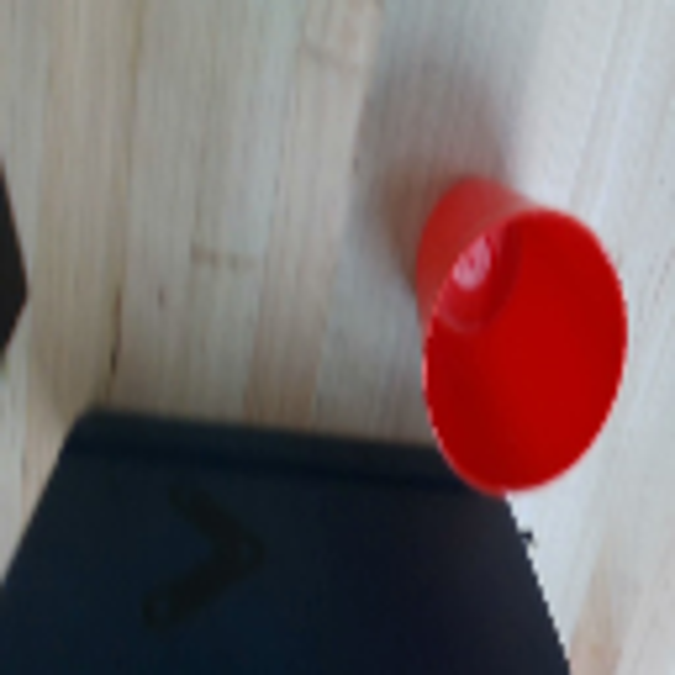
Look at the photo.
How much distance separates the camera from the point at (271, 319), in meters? Around 0.310 m.
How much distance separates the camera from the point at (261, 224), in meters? Around 0.296 m.
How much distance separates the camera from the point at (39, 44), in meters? Around 0.272 m.
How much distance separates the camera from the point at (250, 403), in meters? Around 0.322 m.
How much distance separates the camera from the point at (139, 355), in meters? Around 0.312 m.
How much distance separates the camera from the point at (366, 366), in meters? Around 0.318 m.
